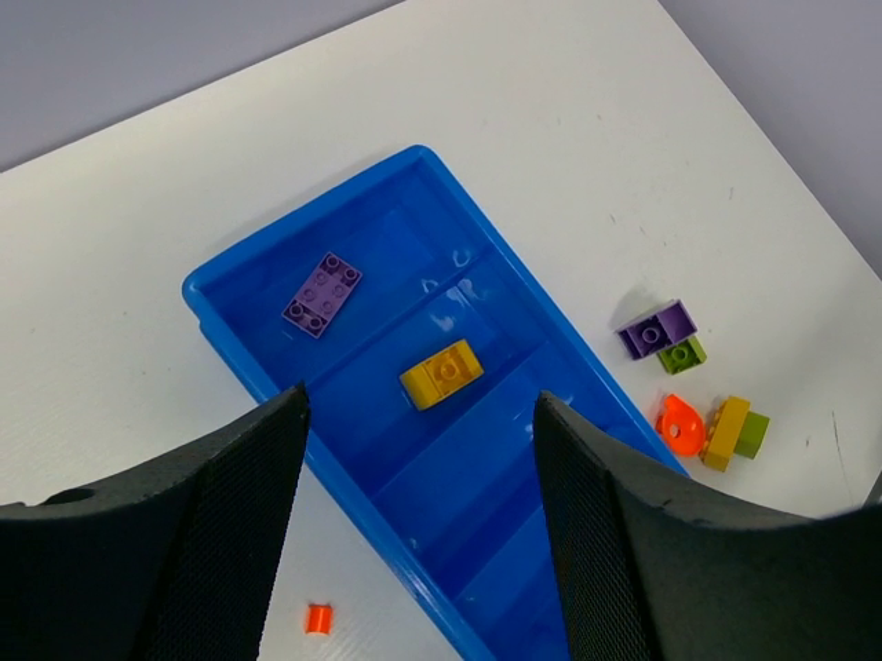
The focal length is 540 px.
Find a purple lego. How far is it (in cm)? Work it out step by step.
Pixel: (323, 295)
Edge pixels: (299, 326), (345, 263)
Span in pixels = sqrt((345 - 299)^2 + (326 - 263)^2) = 78 px
Real span: about 6.1 cm
Depth = focal length * real span / span in pixels = 540 * 6.1 / 78 = 42.2 cm
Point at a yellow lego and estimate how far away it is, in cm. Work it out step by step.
Pixel: (445, 372)
Edge pixels: (410, 394), (475, 355)
Span in pixels = sqrt((475 - 410)^2 + (394 - 355)^2) = 76 px
Real span: about 6.0 cm
Depth = focal length * real span / span in pixels = 540 * 6.0 / 76 = 42.6 cm
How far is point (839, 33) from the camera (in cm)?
59.1
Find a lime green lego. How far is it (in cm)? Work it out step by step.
Pixel: (686, 354)
Edge pixels: (662, 366), (701, 348)
Span in pixels = sqrt((701 - 662)^2 + (366 - 348)^2) = 43 px
Real span: about 3.9 cm
Depth = focal length * real span / span in pixels = 540 * 3.9 / 43 = 49.0 cm
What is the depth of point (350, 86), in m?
0.482
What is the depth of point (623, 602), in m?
0.076
